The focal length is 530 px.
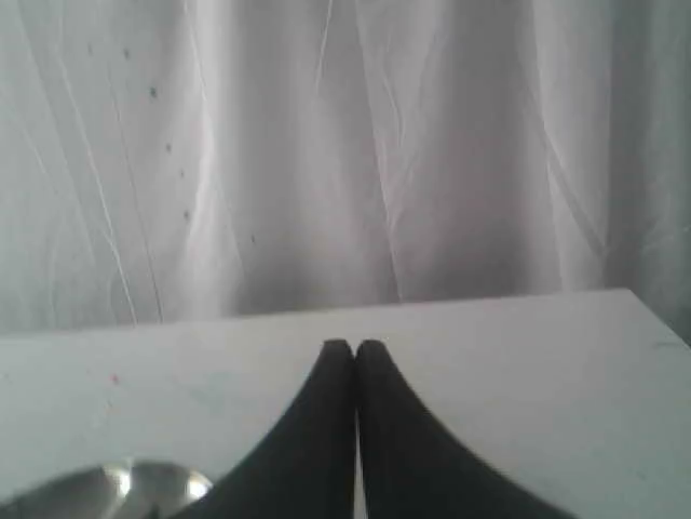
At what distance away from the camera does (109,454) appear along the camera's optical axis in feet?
1.650

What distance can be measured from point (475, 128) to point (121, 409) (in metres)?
0.575

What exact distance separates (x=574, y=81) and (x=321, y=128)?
352mm

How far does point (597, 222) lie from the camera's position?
0.770 m

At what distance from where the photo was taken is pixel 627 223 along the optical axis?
2.507 ft

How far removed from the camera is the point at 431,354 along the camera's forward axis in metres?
0.627

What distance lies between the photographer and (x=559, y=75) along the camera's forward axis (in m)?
0.722

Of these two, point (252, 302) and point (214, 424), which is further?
point (252, 302)

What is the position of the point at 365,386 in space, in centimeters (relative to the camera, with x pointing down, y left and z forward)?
(2.6, -0.4, 9.1)

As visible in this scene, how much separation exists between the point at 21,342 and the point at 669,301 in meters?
0.948

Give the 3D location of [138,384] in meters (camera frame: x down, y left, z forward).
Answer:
(0.173, 0.241, 0.628)

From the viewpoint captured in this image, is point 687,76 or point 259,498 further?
point 687,76

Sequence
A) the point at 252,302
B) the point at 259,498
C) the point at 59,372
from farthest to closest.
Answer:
the point at 252,302, the point at 59,372, the point at 259,498

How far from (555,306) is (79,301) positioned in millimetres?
750

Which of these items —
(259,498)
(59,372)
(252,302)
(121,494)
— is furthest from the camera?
(252,302)

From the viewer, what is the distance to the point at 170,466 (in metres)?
0.459

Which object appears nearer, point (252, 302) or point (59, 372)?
point (59, 372)

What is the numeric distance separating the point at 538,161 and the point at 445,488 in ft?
2.493

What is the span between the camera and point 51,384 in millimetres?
652

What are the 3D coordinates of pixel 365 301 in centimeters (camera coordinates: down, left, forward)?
(10.5, -3.4, 85.7)

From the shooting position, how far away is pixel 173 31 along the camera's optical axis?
759mm

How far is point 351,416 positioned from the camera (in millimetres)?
86

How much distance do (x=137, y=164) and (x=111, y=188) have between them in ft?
0.196
